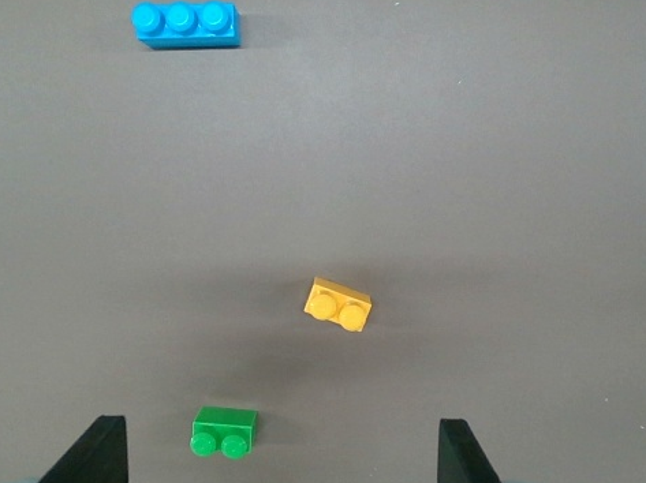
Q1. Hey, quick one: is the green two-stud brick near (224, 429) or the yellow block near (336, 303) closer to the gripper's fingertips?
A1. the yellow block

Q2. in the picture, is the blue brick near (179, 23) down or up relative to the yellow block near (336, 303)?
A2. up

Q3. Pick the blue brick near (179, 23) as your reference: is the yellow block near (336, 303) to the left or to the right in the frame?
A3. right

